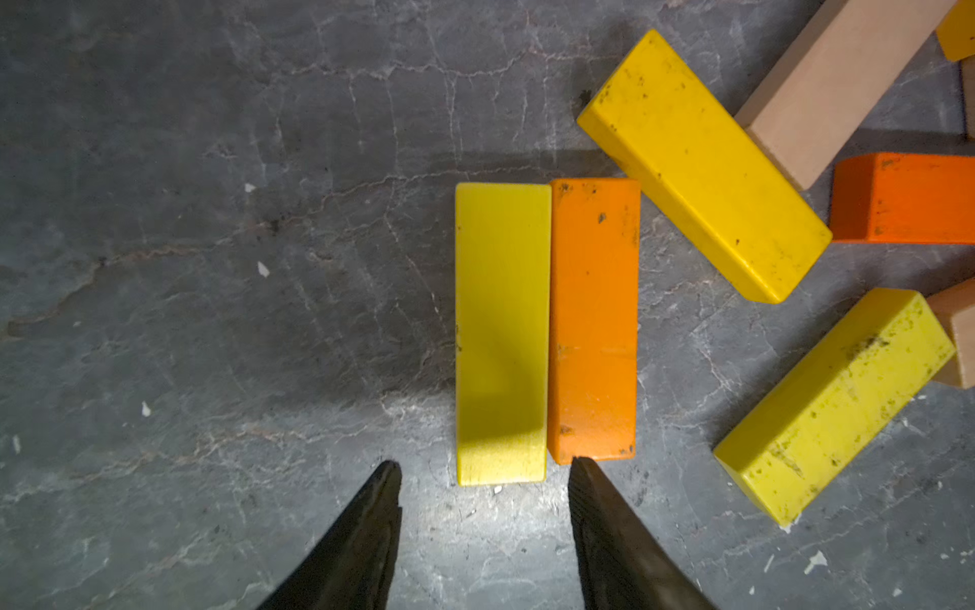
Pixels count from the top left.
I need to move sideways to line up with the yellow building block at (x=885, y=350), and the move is 14.1 centimeters to the right.
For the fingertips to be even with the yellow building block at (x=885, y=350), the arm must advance 3.6 centimeters.
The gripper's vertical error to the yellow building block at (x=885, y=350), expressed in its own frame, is 1.6 centimeters up.
